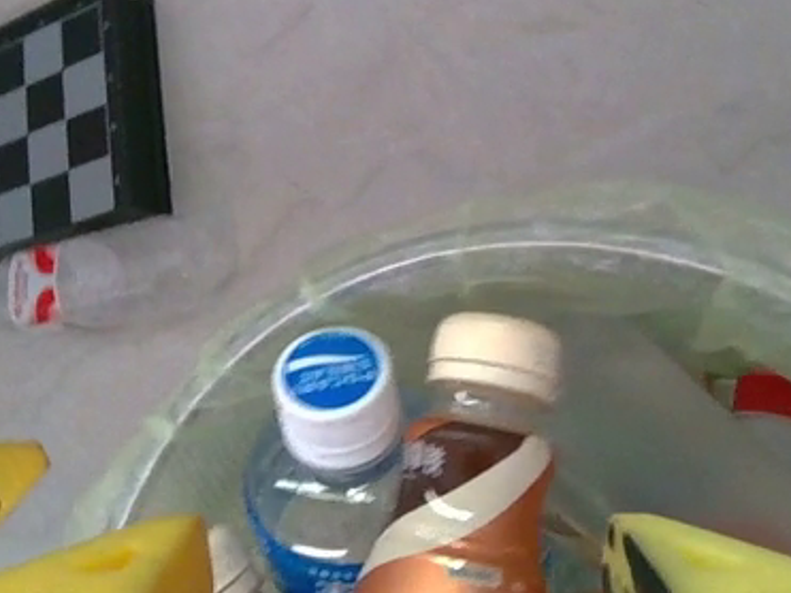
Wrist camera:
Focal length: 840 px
(1) If you edit the photo so the blue-labelled bottle near (323, 478) and the white cap near (512, 355) trade places, would the white cap near (512, 355) then be on the right or left of the blue-labelled bottle near (323, 478)?
Solution: left
(2) Is it false or true that the white cap near (512, 355) lies on the side of the blue-labelled bottle near (323, 478) opposite the right?
Solution: false
